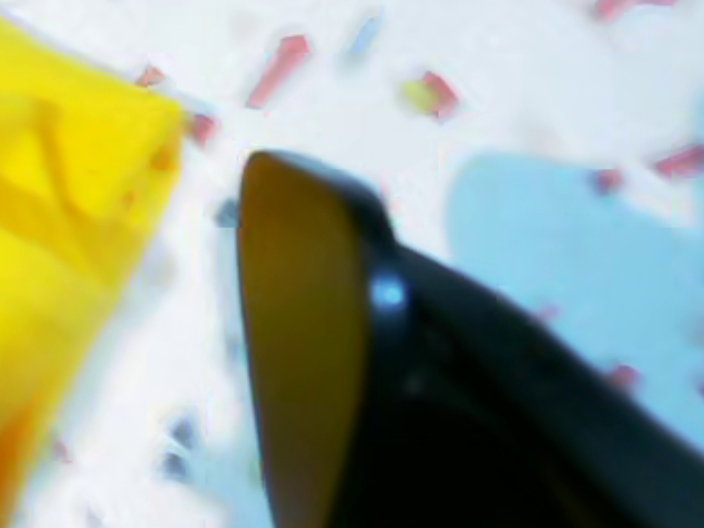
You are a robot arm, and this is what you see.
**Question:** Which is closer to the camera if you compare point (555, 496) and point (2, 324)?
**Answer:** Point (555, 496)

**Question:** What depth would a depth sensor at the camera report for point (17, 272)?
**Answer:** 228 millimeters

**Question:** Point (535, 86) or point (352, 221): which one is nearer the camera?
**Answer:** Point (352, 221)

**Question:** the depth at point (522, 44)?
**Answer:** 225 millimeters

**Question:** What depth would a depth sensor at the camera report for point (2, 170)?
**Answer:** 232 millimeters

